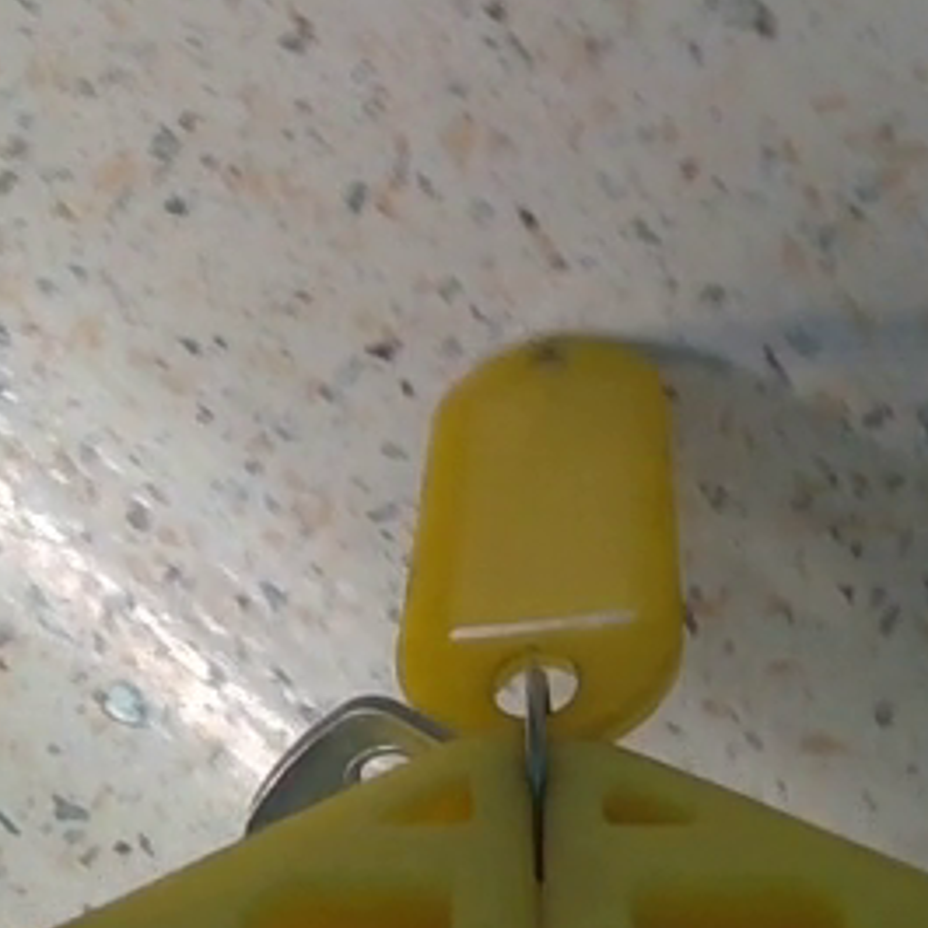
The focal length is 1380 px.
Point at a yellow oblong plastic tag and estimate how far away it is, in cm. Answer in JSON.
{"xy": [544, 558], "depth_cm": 10.7}
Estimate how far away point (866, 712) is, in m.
0.132
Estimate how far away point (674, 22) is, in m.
0.132
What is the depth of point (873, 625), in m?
0.131
